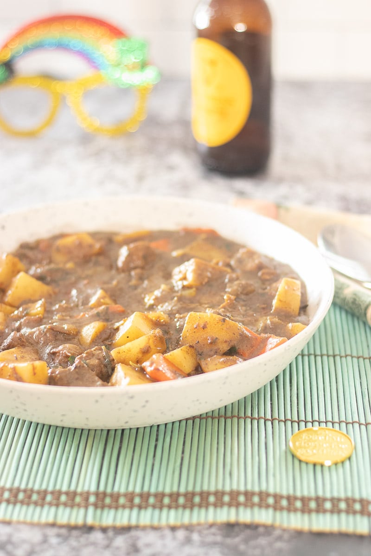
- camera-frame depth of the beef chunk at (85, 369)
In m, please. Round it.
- 0.45 m
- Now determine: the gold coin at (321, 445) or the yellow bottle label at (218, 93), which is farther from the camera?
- the yellow bottle label
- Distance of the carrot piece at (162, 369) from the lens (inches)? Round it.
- 18 in
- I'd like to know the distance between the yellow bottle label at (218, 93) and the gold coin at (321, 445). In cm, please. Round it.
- 37 cm
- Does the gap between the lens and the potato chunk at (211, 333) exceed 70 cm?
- nope
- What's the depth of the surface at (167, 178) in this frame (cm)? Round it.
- 80 cm
